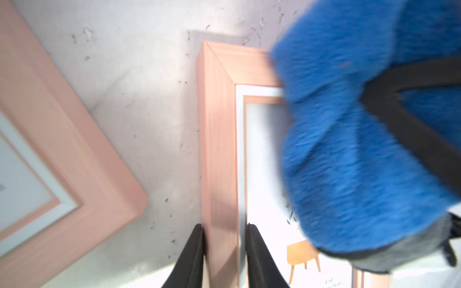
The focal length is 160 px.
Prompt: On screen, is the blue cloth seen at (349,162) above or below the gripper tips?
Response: above

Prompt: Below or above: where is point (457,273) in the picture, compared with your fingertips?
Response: below

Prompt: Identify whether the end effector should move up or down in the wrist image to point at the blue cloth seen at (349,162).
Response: up

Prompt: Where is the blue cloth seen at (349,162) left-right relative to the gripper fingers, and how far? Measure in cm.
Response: right 5.6cm

